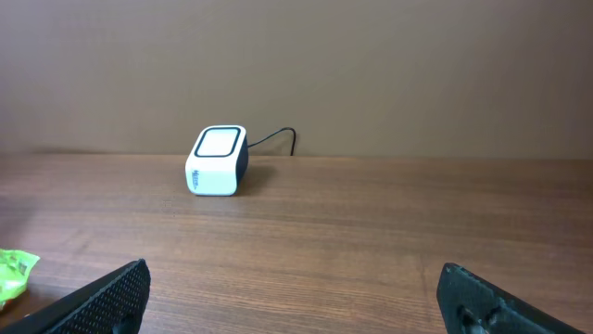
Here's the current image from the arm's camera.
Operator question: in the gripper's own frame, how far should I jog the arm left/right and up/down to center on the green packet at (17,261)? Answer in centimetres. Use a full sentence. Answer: It's 29.6 centimetres to the left and 15.3 centimetres down in the gripper's frame.
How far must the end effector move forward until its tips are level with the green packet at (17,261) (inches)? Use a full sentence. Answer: Ignoring sideways offset, the green packet at (17,261) is ahead of the fingertips along the tool axis by 6.8 inches.
